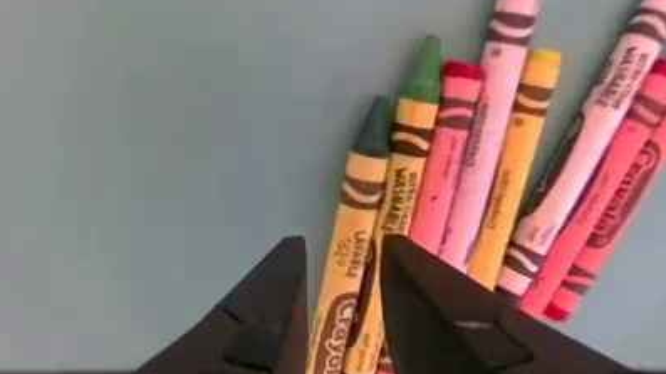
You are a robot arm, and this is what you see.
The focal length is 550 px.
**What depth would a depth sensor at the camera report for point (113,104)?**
approx. 10.6 cm

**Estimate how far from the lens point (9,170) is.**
approx. 10.4 cm

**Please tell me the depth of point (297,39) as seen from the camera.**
approx. 11.2 cm

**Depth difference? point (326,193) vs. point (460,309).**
approx. 4.7 cm

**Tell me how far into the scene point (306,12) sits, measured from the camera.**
approx. 11.1 cm

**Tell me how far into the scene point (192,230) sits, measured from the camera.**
approx. 11.7 cm

